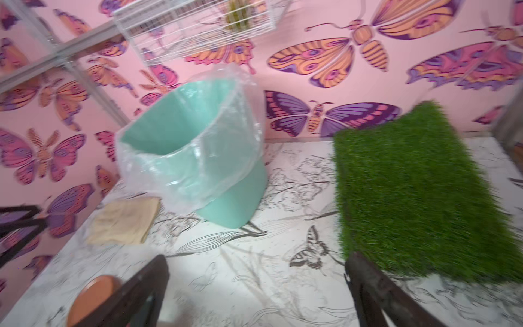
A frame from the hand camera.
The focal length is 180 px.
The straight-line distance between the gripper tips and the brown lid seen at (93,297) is 15.6 inches.
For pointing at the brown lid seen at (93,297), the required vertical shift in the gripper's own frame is down.
